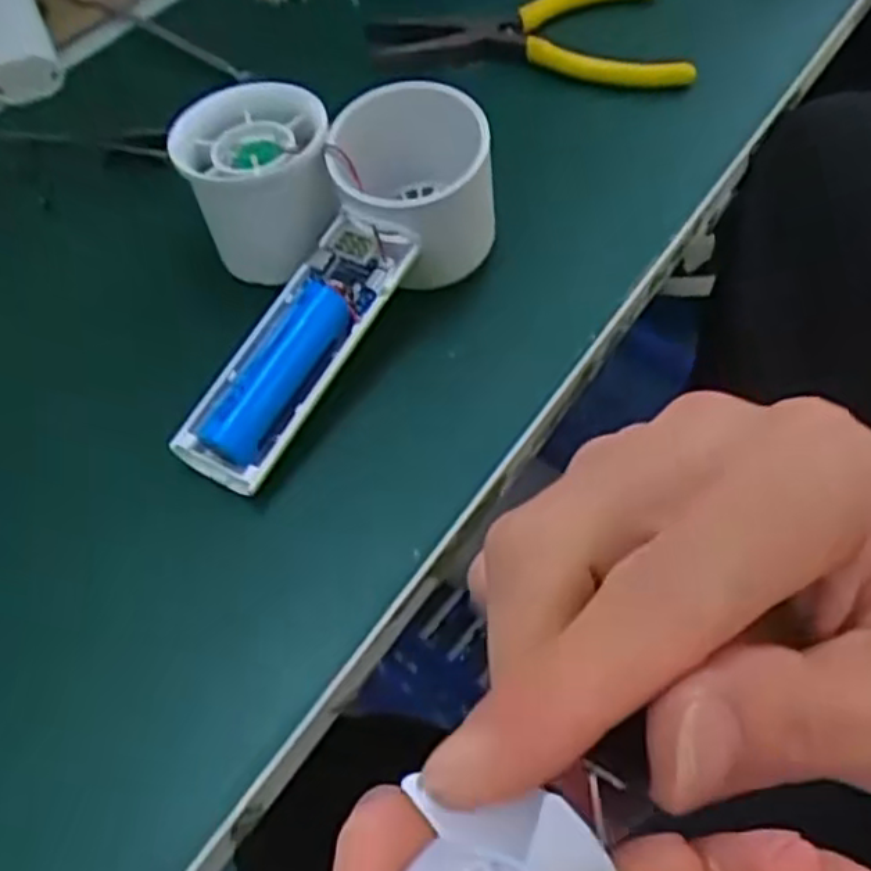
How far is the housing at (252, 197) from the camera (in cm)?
32.8
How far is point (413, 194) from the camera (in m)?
0.303
